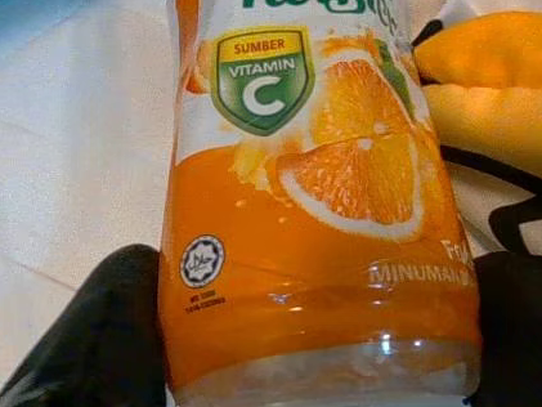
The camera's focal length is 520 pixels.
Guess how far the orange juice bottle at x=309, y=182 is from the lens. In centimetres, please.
7.7

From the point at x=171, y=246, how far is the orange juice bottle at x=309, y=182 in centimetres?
2.4

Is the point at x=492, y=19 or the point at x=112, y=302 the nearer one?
point at x=112, y=302

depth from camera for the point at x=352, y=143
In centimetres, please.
7.9

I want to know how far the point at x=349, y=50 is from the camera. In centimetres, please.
8.9

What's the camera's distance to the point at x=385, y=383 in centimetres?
7.0

